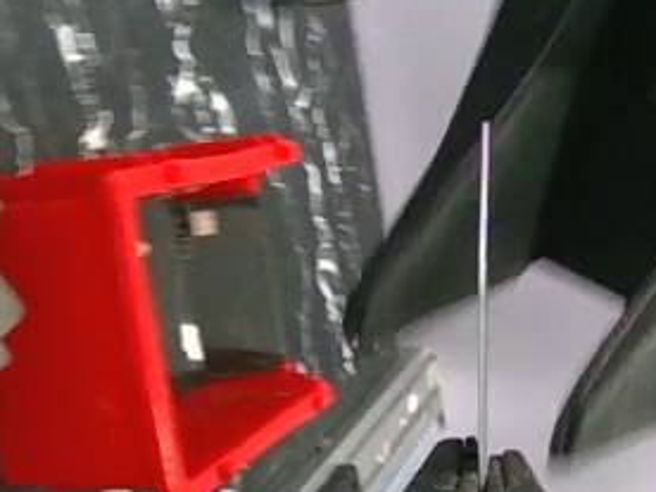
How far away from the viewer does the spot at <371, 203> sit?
0.771 m

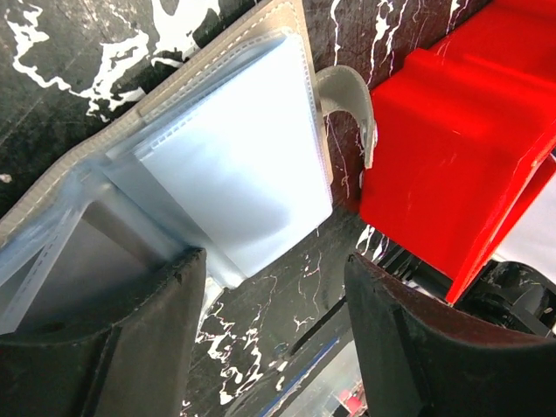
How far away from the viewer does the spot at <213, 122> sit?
0.099 m

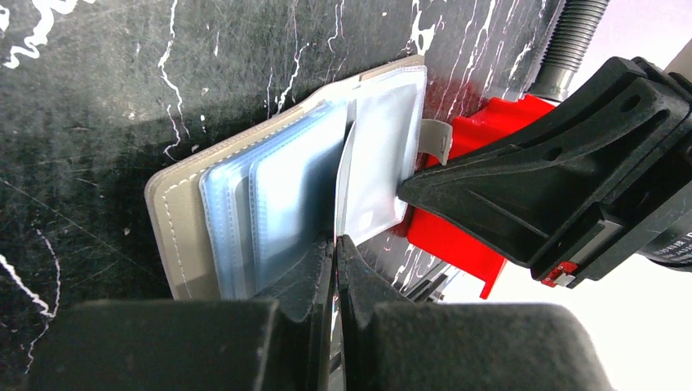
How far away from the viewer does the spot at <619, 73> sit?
0.151 m

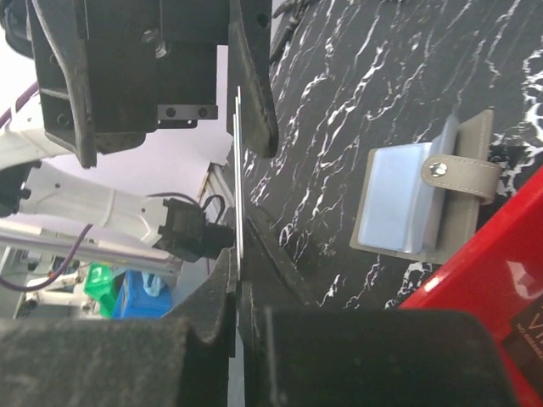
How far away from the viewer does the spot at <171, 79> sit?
0.215 m

